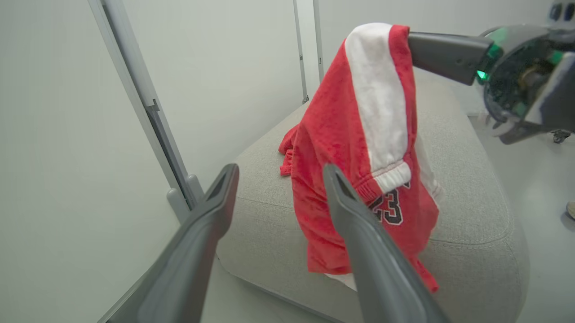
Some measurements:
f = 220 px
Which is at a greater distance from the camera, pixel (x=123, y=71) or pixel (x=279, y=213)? pixel (x=123, y=71)
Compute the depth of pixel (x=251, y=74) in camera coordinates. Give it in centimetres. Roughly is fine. 98 cm
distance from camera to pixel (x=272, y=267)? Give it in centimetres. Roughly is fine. 41 cm
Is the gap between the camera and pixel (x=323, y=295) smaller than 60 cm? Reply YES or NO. YES
